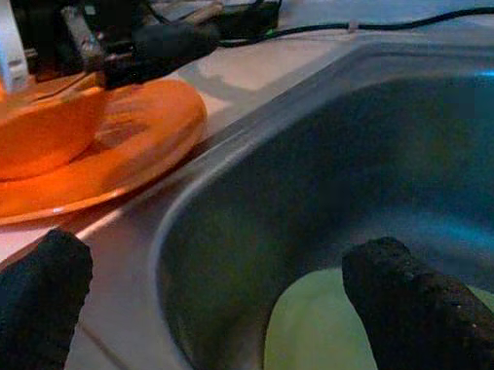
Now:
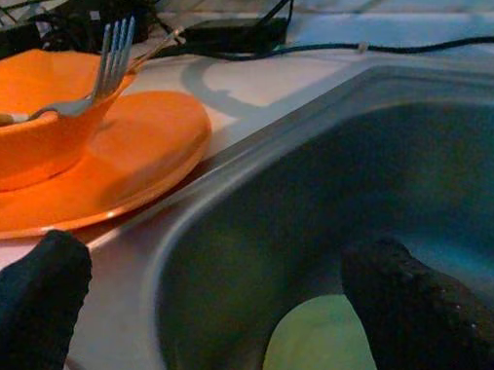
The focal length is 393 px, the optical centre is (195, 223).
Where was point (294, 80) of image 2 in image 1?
[287, 62]
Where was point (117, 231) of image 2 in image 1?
[120, 210]
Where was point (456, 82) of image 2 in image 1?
[444, 55]
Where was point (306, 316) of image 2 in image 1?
[306, 290]
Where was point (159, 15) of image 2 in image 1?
[152, 5]
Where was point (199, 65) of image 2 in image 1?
hidden
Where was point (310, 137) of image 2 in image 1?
[302, 116]
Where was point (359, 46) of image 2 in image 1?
[349, 25]
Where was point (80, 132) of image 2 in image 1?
[81, 122]
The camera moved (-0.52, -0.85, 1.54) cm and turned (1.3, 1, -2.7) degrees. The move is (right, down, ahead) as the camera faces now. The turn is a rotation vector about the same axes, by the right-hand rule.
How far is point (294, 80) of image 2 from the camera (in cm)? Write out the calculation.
Same point in image 1: (287, 62)
Lens distortion: small
With the camera's turn undone = (287, 62) rotated by (-1.3, -1, 2.7) degrees = (286, 77)
Parallax in x = 286 - 294 = -8 px, too small to triangulate
Depth ≈ 41.5 cm
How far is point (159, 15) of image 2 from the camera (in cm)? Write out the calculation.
Same point in image 1: (152, 5)
Lens distortion: small
With the camera's turn undone = (152, 5) rotated by (-1.3, -1, 2.7) degrees = (156, 14)
Parallax in x = 156 - 159 = -3 px, too small to triangulate
Depth ≈ 66.1 cm
